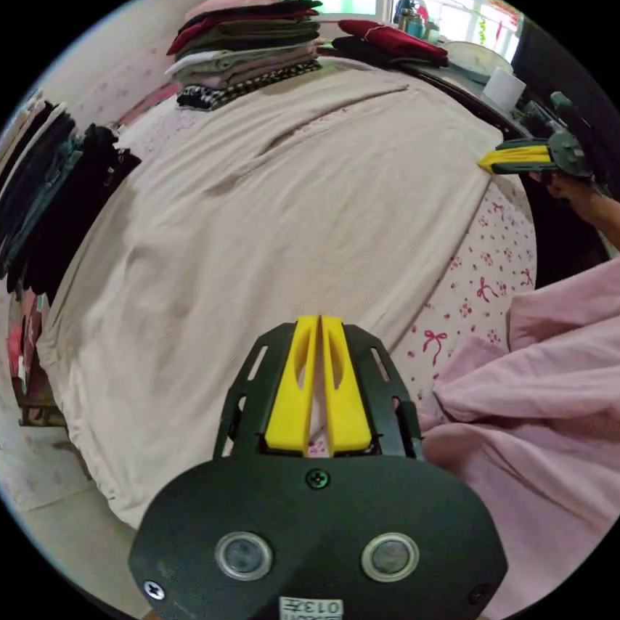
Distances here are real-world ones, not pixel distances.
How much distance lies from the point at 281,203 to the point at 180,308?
172 millimetres

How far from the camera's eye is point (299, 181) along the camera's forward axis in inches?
9.72

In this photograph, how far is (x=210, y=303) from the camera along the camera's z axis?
0.665 ft

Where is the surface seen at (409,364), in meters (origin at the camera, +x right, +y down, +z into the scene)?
(0.103, 0.056, 0.192)

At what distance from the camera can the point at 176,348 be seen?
0.194 meters

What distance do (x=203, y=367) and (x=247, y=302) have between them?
0.268ft

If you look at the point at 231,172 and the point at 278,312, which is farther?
the point at 231,172

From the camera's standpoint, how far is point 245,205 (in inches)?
9.62

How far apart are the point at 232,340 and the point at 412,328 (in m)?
0.186

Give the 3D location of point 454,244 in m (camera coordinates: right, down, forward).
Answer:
(0.180, -0.086, 0.212)

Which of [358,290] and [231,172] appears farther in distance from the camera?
[231,172]

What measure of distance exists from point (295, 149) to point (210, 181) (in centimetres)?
14.3

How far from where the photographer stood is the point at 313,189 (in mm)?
240

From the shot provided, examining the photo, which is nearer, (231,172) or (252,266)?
(252,266)

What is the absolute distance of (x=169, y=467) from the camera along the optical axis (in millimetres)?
166

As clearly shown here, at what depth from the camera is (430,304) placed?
8.00 inches

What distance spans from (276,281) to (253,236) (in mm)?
64

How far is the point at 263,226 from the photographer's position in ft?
0.741

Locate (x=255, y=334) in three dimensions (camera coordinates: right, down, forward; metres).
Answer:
(-0.053, 0.023, 0.195)

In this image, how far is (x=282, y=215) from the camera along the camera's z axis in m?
0.229

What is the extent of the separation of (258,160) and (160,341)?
0.292m
